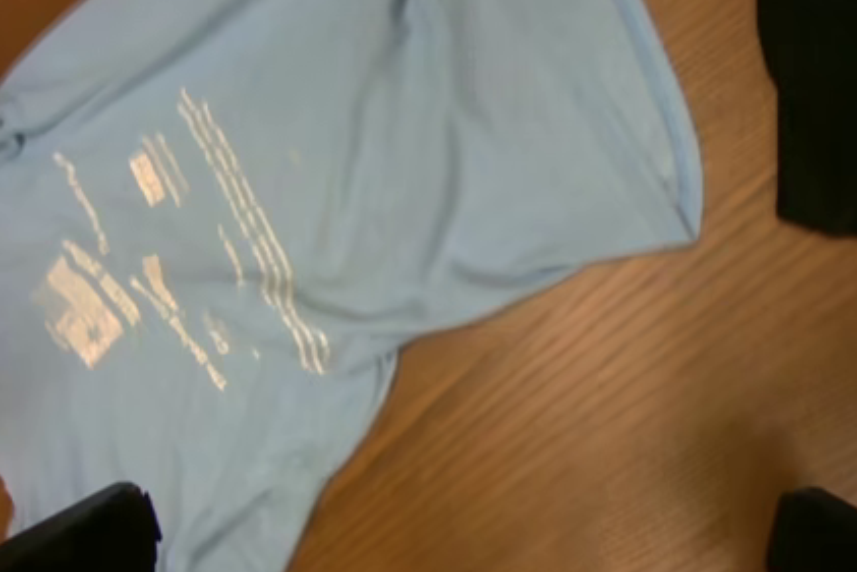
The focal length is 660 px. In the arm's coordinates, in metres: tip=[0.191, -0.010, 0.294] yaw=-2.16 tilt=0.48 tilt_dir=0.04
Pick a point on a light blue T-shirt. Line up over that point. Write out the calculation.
Light blue T-shirt: at (343, 125)
Spot straight below the gripper: (622, 315)
Gap right in the image ~ -0.188 m
Gap up in the image ~ 0.122 m
Image right, in the arm's axes = (cos(yaw), sin(yaw)) = (cos(-2.16), sin(-2.16)) = (-0.556, -0.831)
Image up, in the arm's axes = (-sin(yaw), cos(yaw)) = (0.831, -0.556)
Move = gap right * image right + gap up * image up = -0.188 * (-0.556, -0.831) + 0.122 * (0.831, -0.556) = (0.206, 0.088) m
Goal = tip + move = (0.191, -0.010) + (0.206, 0.088) = (0.397, 0.078) m
Distance to move = sqrt(0.206**2 + 0.088**2) = 0.224 m
Already lined up (within 0.02 m)? 0.224 >= 0.02, so no
